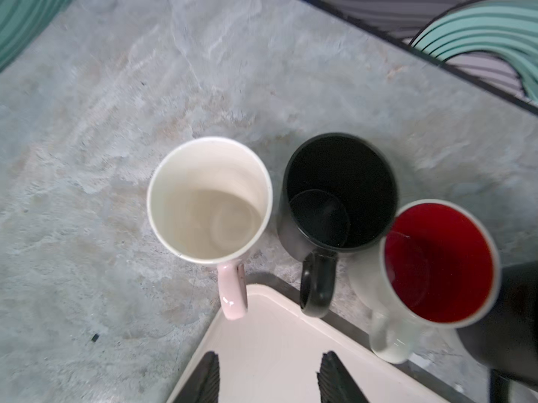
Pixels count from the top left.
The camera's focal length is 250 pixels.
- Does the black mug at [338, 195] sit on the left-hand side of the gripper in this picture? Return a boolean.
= False
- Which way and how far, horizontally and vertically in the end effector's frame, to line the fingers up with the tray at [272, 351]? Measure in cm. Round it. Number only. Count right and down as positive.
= (1, 12)
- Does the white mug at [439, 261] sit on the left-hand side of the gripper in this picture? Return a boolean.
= False
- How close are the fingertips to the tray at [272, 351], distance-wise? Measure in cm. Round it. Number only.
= 15
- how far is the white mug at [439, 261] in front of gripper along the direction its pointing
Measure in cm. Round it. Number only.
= 13
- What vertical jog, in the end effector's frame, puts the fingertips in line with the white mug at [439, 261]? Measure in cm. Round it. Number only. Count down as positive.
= 5
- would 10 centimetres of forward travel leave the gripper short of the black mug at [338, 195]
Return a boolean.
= True
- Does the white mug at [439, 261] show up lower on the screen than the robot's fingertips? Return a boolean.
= False
